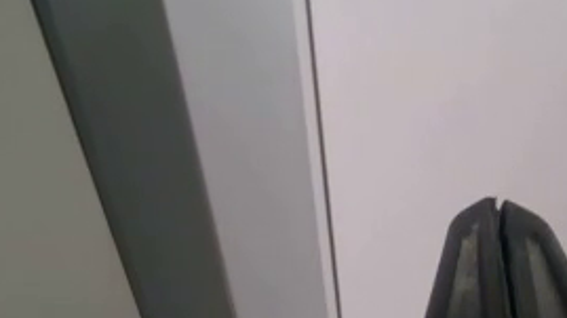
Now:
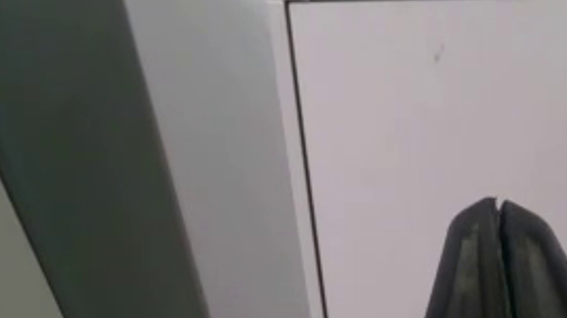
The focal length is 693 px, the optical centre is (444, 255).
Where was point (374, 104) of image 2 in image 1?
[372, 29]
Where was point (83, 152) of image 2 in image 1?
[122, 83]
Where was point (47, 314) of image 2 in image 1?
[93, 217]
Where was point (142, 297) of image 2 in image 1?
[167, 222]
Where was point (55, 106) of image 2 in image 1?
[103, 39]
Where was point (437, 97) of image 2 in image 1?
[424, 24]
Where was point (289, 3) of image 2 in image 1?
out of view
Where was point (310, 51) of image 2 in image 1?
out of view
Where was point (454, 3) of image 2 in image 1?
out of view
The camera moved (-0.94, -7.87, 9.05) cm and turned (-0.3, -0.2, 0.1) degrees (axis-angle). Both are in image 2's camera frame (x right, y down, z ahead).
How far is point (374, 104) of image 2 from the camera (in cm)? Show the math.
Match in image 1: (372, 29)
Lens distortion: small
Without the rotation = (372, 29) rotated by (0.3, 0.2, -0.1) degrees = (374, 25)
Shift in y = 25 - 104 = -79 px
Pixels from centre = 25 - 255 = -230 px
Depth = (focal length · move down - pixels from centre · move ahead) / shift = (693 · (-7.87) - (-230) · 9.05) / (-79) = (-5453.91 - (-2081.5)) / (-79) = -3372.41 / (-79) = 42.7 cm
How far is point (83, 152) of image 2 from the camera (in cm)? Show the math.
Match in image 1: (122, 83)
Lens distortion: small
Without the rotation = (122, 83) rotated by (0.3, 0.2, -0.1) degrees = (124, 80)
Shift in y = 80 - 152 = -72 px
Pixels from centre = 80 - 255 = -175 px
Depth = (focal length · move down - pixels from centre · move ahead) / shift = (693 · (-7.87) - (-175) · 9.05) / (-72) = (-5453.91 - (-1583.75)) / (-72) = -3870.16 / (-72) = 53.8 cm
